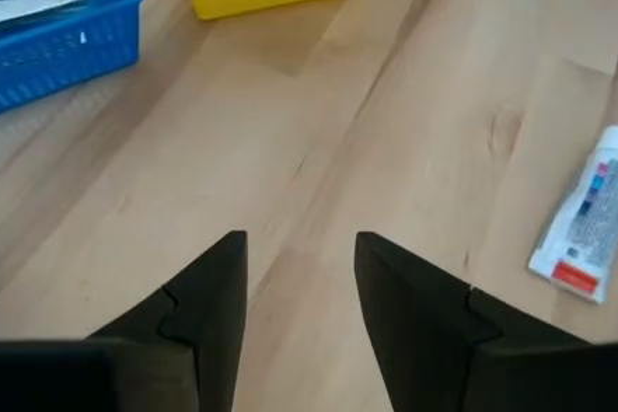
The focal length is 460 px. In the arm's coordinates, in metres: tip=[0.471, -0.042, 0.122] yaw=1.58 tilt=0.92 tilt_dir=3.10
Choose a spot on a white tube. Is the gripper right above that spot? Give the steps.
White tube: at (587, 219)
Spot straight below the gripper: (271, 357)
Offset right in the picture ≈ 0.166 m
Offset up in the picture ≈ 0.065 m
Picture right, in the arm's axes = (cos(yaw), sin(yaw)) = (cos(1.58), sin(1.58)) = (-0.009, 1.000)
Picture up, in the arm's axes = (-sin(yaw), cos(yaw)) = (-1.000, -0.009)
Move = offset right × picture right + offset up × picture up = 0.166 × (-0.009, 1.000) + 0.065 × (-1.000, -0.009) = (-0.066, 0.165) m
Target = tip + move = (0.471, -0.042) + (-0.066, 0.165) = (0.405, 0.123) m
Distance to move = √((-0.066)² + 0.165²) = 0.178 m
Lined up (within 0.02 m)? 0.178 ≥ 0.02, so no
